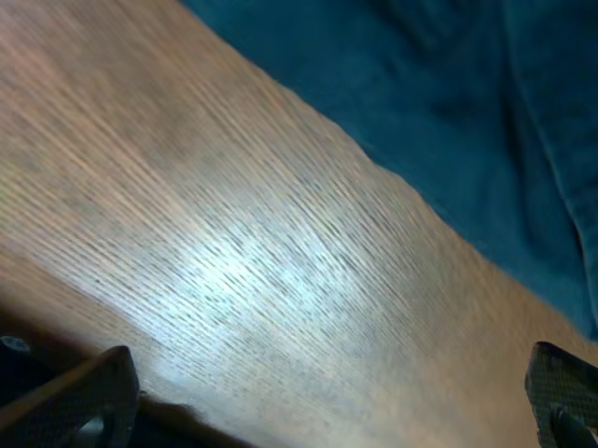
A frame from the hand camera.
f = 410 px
<question>Sideways distance, fingertips to the navy cloth at pixel (540, 106)?</question>
<answer>right by 57 millimeters</answer>
<question>the depth at the navy cloth at pixel (540, 106)?</question>
<answer>111 millimeters</answer>
<question>What vertical offset, in the gripper frame, lies between the navy cloth at pixel (540, 106) and the gripper's approach axis?</question>
<answer>up by 53 millimeters</answer>
